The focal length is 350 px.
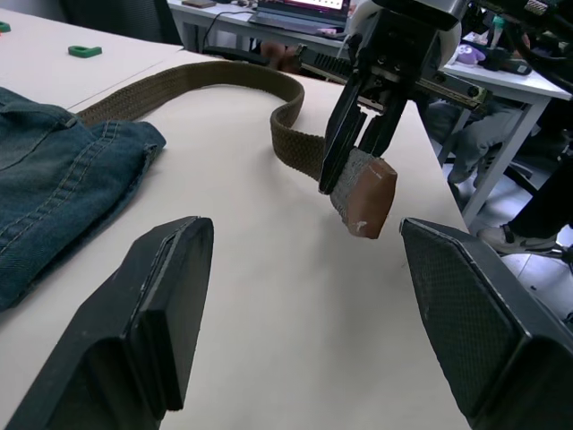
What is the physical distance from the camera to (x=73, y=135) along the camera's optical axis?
0.263 meters

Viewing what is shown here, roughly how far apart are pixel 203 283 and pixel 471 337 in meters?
0.057

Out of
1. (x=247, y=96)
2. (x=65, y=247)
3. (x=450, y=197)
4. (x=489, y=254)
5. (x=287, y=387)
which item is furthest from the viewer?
(x=247, y=96)

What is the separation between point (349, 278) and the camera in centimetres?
22.3

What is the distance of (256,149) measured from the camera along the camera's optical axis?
34.9 cm

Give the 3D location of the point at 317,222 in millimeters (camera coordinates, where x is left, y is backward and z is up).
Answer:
(-24, -264, -6)

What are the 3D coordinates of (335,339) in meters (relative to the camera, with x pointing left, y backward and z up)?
(-0.026, -0.186, -0.065)

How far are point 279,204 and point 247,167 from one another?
0.060 meters

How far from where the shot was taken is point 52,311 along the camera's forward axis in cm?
17.5

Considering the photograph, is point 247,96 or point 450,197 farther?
point 247,96

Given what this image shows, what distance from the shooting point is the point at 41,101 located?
36.2 centimetres

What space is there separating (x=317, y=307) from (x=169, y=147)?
0.695ft

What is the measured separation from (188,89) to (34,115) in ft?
0.690

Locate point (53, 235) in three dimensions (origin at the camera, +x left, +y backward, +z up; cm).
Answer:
(13.1, -19.9, -1.2)

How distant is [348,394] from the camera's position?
0.532ft

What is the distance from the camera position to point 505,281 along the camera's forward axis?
6.1 cm

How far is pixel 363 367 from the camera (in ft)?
0.573

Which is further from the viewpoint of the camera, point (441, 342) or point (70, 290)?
point (70, 290)

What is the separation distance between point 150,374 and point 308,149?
0.743ft

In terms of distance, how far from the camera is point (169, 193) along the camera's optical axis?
0.892 ft

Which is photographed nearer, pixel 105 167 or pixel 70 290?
pixel 70 290

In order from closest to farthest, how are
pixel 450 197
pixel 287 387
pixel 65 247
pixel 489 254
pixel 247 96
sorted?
1. pixel 489 254
2. pixel 287 387
3. pixel 65 247
4. pixel 450 197
5. pixel 247 96

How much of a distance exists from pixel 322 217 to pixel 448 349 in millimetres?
200
